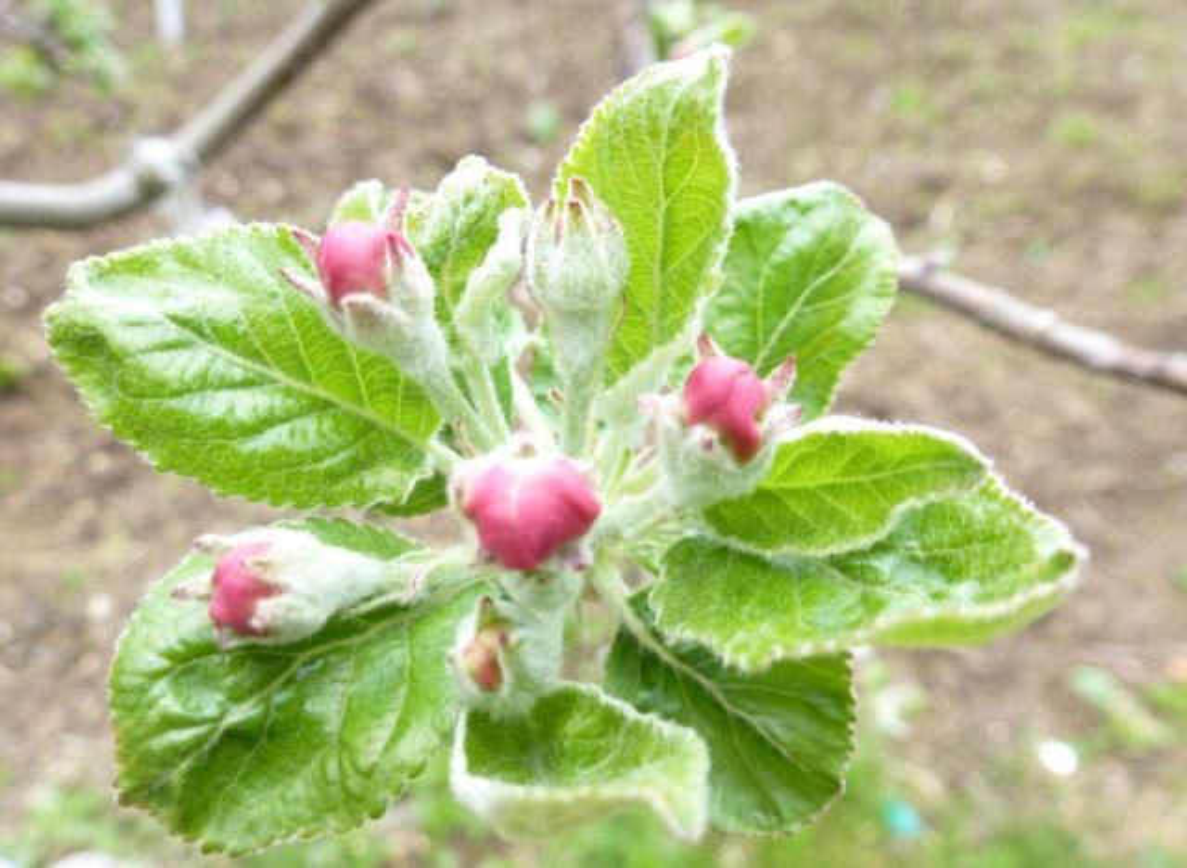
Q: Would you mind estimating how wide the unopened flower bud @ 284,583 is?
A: 9 mm.
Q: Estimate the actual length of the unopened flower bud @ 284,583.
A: 19 mm.
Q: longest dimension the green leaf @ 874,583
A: 33 mm.
